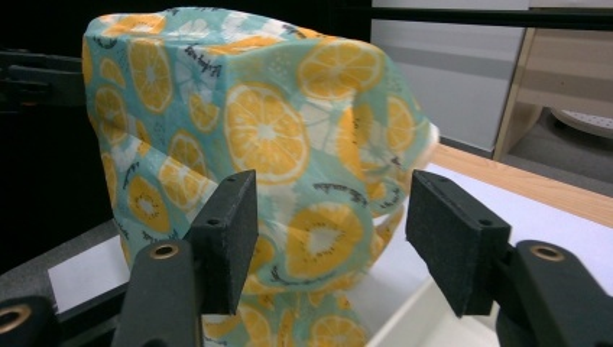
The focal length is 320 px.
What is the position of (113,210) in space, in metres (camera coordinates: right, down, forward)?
(-0.154, 0.030, 0.250)

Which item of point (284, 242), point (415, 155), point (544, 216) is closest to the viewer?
point (284, 242)

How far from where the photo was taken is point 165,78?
0.190m

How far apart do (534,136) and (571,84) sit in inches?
21.52

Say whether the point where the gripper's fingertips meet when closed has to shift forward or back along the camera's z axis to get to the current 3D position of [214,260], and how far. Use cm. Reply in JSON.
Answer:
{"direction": "back", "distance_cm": 4.0}

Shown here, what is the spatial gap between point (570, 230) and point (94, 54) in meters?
0.503

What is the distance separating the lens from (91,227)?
127.5 cm

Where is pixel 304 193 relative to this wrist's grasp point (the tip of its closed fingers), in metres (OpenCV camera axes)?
(-0.010, 0.003, 0.049)

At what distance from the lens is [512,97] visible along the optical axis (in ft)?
4.224

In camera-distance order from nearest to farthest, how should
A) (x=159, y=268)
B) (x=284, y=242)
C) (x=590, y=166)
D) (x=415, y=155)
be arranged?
(x=159, y=268) < (x=284, y=242) < (x=415, y=155) < (x=590, y=166)

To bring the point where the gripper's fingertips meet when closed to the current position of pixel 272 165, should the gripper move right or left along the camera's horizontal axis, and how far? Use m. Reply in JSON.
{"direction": "left", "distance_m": 0.026}

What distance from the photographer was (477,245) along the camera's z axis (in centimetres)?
7.5

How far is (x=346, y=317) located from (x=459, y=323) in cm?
10.9

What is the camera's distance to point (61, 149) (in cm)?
109.7

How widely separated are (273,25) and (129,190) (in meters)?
0.157

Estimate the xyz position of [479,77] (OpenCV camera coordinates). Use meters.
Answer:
(0.741, -0.411, 1.334)

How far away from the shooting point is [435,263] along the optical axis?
0.093 meters

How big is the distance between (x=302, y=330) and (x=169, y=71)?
0.646ft

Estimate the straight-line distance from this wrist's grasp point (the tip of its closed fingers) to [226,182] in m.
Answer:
0.038

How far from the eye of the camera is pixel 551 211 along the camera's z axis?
1.266 feet

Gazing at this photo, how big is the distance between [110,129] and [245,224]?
0.715 ft

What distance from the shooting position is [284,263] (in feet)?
0.534

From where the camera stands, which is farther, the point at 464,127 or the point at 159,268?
the point at 464,127

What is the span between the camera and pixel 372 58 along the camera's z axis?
0.571 feet

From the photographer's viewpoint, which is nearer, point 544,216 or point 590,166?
point 544,216

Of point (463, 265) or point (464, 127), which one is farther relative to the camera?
point (464, 127)

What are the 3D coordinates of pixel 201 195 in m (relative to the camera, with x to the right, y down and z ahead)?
(-0.061, 0.013, 0.185)
